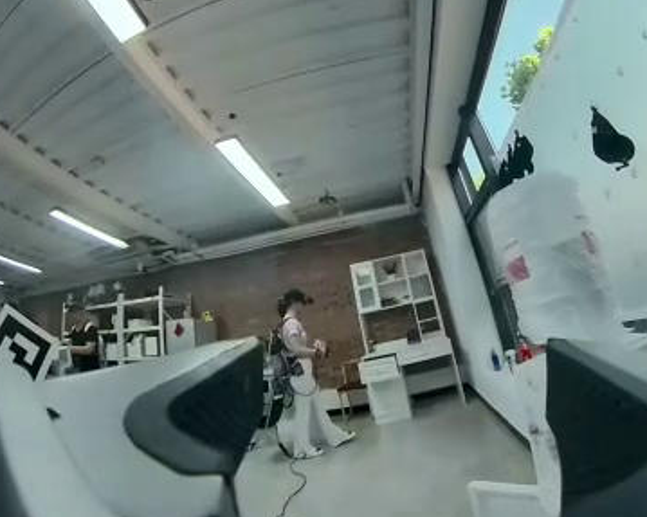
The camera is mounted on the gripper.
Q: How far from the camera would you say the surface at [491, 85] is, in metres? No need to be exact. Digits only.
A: 1.43
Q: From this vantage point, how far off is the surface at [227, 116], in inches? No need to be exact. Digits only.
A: 90
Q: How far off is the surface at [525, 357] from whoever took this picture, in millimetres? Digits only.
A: 1871
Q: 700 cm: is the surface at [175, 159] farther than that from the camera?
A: no
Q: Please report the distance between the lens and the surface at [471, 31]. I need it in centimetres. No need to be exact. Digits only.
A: 118
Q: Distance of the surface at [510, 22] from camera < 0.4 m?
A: no
